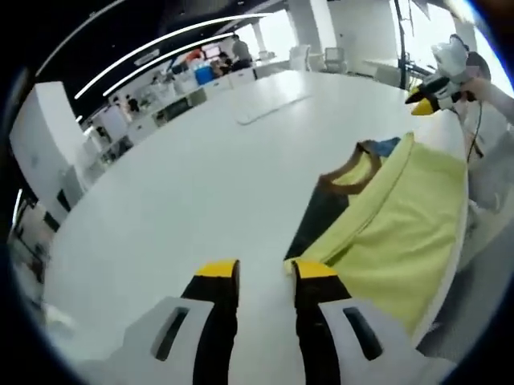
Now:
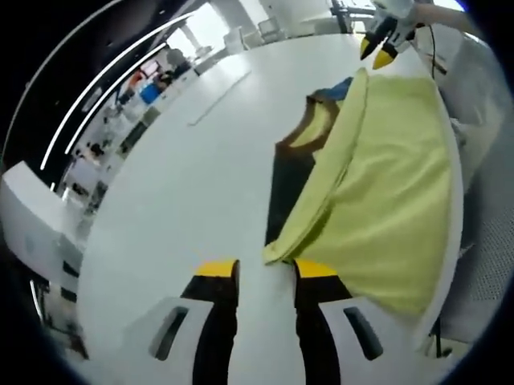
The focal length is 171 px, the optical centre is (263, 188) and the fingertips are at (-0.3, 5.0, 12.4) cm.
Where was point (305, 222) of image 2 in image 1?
[327, 251]
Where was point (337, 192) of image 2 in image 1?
[359, 235]
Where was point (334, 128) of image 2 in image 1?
[373, 180]
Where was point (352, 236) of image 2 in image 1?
[359, 273]
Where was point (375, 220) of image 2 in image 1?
[380, 268]
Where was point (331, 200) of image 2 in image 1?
[353, 239]
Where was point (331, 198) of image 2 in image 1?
[353, 238]
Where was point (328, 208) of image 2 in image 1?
[348, 246]
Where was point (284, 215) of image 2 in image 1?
[310, 239]
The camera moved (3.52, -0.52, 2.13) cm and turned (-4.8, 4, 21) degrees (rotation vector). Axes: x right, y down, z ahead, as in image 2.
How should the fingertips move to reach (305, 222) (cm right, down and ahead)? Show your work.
Match in image 1: (327, 251)
Lens distortion: too large to triangulate
Estimated depth ≈ 15.8 cm
Right of the camera = (x − centre x) × depth / focal length = (305 − 263) × 15.8 / 171 = 3.9 cm
Down from the camera = (y − centre y) × depth / focal length = (222 − 188) × 15.8 / 171 = 3.1 cm
Offset = (right, down, depth) − fingertips = (3.9, 3.1, 15.8) − (-0.3, 5.0, 12.4) = (4.2, -1.9, 3.4) cm
Between the fingers? no
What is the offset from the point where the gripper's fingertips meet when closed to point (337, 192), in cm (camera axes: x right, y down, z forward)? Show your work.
Match in image 1: (359, 235)
Lens distortion: too large to triangulate
Estimated depth ≈ 16.0 cm
Right of the camera ≈ 7.4 cm
Down from the camera ≈ 0.4 cm
Offset = (right, down, depth) − fingertips = (7.4, 0.4, 16.0) − (-0.3, 5.0, 12.4) = (7.7, -4.6, 3.6) cm
Between the fingers? no
